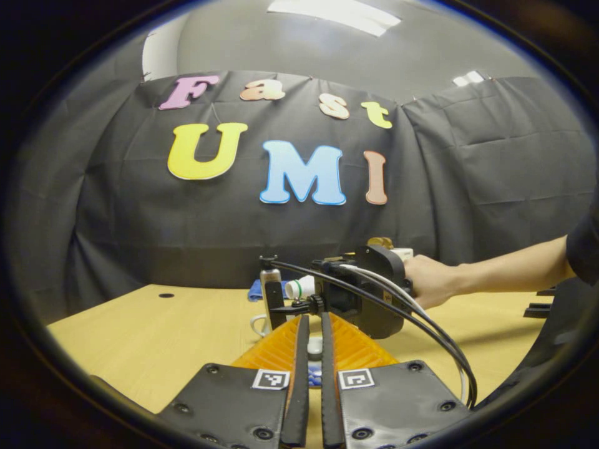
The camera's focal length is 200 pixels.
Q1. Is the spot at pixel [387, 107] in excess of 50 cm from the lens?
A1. Yes.

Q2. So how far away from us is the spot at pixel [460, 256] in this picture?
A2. I'd say 73.8 cm.

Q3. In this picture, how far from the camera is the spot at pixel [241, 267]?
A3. It's about 72.6 cm away.

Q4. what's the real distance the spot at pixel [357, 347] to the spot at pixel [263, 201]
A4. The distance is about 72.5 cm.

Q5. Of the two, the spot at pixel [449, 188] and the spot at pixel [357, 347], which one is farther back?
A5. The spot at pixel [449, 188] is deeper.

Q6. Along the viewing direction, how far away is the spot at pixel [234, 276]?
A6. It's 72.0 cm away.

